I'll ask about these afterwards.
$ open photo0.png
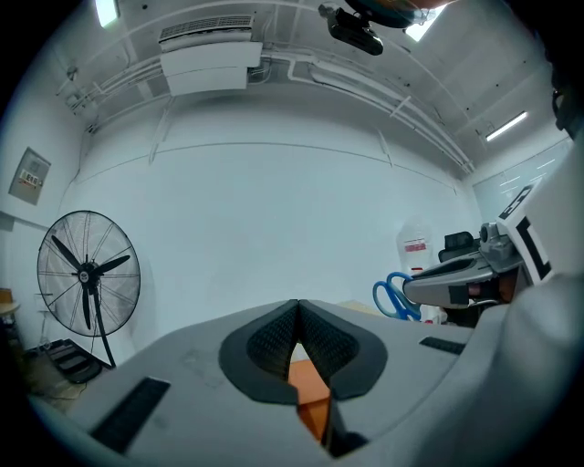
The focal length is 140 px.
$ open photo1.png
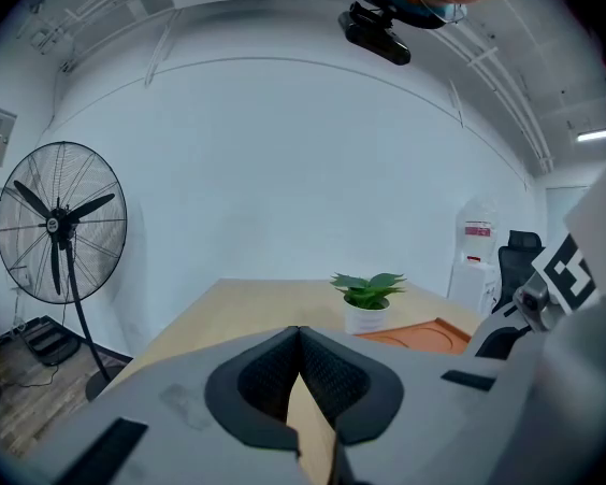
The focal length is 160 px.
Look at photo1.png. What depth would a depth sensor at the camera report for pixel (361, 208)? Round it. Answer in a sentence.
The depth at pixel (361, 208) is 83 centimetres.
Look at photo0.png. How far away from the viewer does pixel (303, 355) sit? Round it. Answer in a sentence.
The camera is separated from pixel (303, 355) by 37 centimetres.
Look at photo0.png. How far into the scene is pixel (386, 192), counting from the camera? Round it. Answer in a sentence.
Pixel (386, 192) sits 125 centimetres from the camera.
